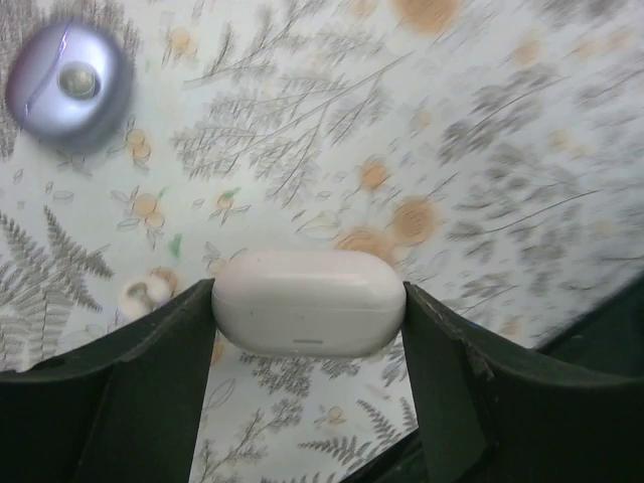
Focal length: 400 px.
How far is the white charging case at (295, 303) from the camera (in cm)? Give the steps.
True span ≈ 6.3 cm
Opposite edges: (213, 303), (405, 303)
Span in pixels = 405 - 213 = 192 px
Depth = focal length * true span / span in pixels = 400 * 6.3 / 192 = 13.1 cm
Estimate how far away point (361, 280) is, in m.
0.13
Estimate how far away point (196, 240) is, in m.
0.22
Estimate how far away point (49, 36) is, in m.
0.18
